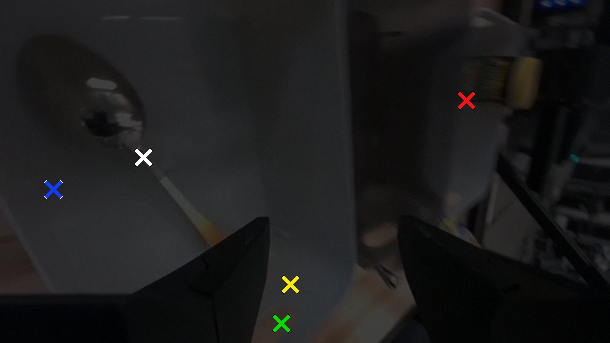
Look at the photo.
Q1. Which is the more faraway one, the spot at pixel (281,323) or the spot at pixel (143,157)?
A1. I'd go with the spot at pixel (281,323).

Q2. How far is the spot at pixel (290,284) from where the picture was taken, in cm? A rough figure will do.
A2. Approximately 21 cm.

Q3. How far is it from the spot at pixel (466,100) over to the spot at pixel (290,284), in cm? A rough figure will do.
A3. 27 cm or so.

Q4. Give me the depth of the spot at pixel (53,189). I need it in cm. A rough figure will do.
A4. Close to 14 cm.

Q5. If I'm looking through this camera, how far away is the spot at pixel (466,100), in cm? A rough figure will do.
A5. The depth is 34 cm.

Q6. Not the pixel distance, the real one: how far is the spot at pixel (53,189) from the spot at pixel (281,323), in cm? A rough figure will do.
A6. That's roughly 22 cm.

